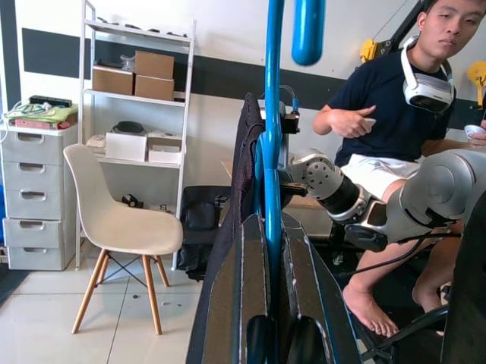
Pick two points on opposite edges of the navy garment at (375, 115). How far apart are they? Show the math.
Physical size ≈ 35.5 cm
Opposite edges: (346, 83), (415, 160)
Size in the image = √((415 − 346)² + (160 − 83)²) = 103 px
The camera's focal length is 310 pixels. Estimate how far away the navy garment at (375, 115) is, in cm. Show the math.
Depth = focal length × physical size / size in the image = 310 × 35.5 / 103 = 106.8 cm
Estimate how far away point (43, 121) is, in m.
1.374
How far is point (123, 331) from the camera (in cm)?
119.7
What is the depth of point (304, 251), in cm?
7.8
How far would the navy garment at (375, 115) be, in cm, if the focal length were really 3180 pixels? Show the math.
Depth = focal length × physical size / size in the image = 3180 × 35.5 / 103 = 1096.0 cm
